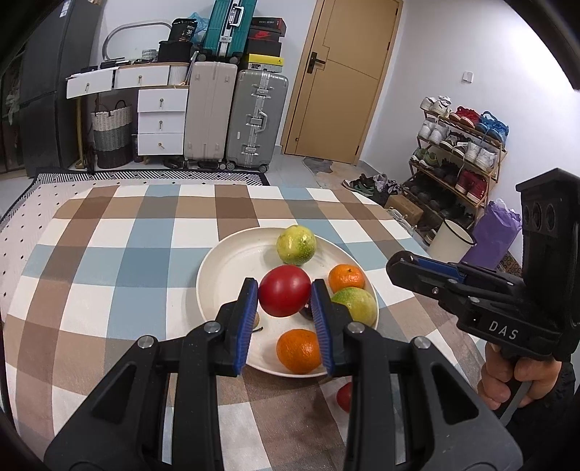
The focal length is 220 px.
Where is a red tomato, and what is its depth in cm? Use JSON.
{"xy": [285, 288], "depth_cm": 12.0}
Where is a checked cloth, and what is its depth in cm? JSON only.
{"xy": [109, 274], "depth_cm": 22.4}
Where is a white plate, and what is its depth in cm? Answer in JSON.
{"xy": [248, 252], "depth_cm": 31.2}
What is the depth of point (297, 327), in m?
0.241
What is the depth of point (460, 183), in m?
1.216
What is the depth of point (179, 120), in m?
1.349
